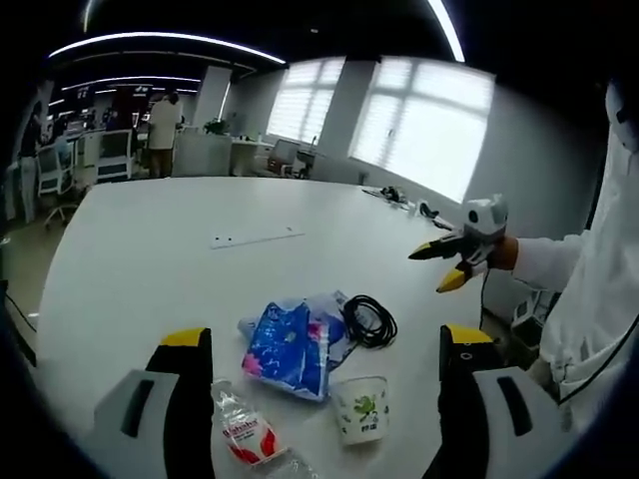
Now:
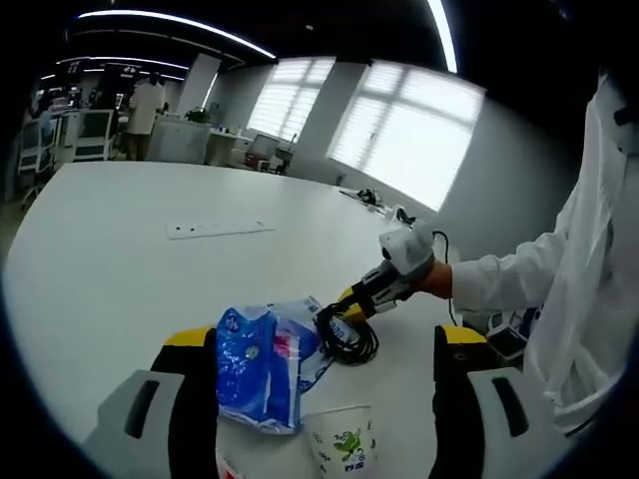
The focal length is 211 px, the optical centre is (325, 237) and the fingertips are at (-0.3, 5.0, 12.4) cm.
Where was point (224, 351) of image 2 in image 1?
[266, 336]
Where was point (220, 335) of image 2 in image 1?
[263, 325]
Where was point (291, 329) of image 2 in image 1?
[321, 318]
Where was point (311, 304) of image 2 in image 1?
[338, 297]
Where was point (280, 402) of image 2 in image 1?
[312, 376]
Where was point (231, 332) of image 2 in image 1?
[272, 321]
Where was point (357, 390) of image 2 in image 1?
[378, 368]
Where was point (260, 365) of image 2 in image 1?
[296, 347]
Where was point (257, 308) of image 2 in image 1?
[293, 302]
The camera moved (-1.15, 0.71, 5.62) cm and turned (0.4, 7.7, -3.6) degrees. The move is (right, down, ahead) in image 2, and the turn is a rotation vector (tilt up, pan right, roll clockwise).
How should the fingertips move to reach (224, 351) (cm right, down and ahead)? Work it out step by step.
Same point in image 1: (266, 336)
Lens distortion: too large to triangulate
Depth by eye ≈ 17.5 cm
Right of the camera ≈ -10.5 cm
Down from the camera ≈ 11.8 cm
From the fingertips = (right, down, depth) − fingertips = (-10.5, 11.8, 17.5) − (-0.3, 5.0, 12.4) = (-10.2, 6.8, 5.1) cm
Would closing now pinch that exact spot? no
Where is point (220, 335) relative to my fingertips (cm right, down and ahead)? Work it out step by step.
Same point in image 1: (263, 325)
Lens distortion: too large to triangulate
Depth by eye ≈ 19.0 cm
Right of the camera ≈ -11.5 cm
Down from the camera ≈ 10.7 cm
From the fingertips = (right, down, depth) − fingertips = (-11.5, 10.7, 19.0) − (-0.3, 5.0, 12.4) = (-11.2, 5.7, 6.6) cm
Would closing now pinch that exact spot? no
